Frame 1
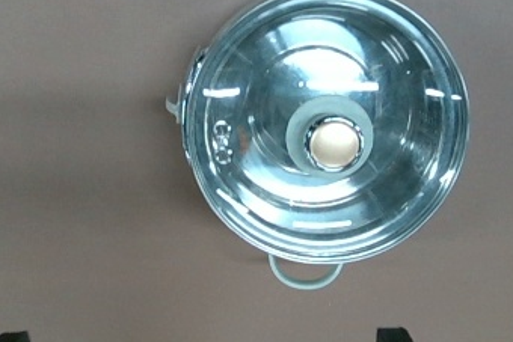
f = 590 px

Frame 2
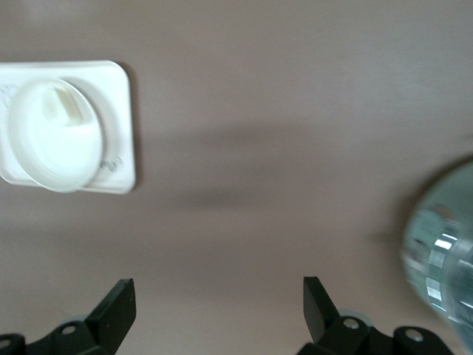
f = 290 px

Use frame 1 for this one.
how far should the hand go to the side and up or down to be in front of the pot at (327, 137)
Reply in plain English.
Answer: In the plane at right angles to the fingers, the tool must move to align with the pot at (327, 137) by 7.8 centimeters to the right and 1.8 centimeters up.
